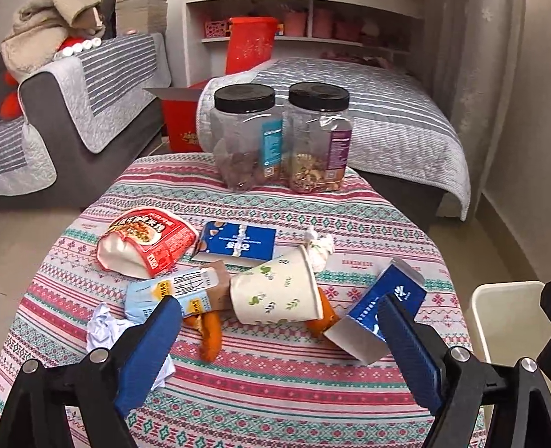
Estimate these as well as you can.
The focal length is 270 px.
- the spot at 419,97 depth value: 22.2 in
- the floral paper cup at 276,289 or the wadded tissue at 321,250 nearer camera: the floral paper cup
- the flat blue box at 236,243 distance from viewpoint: 13.5 in
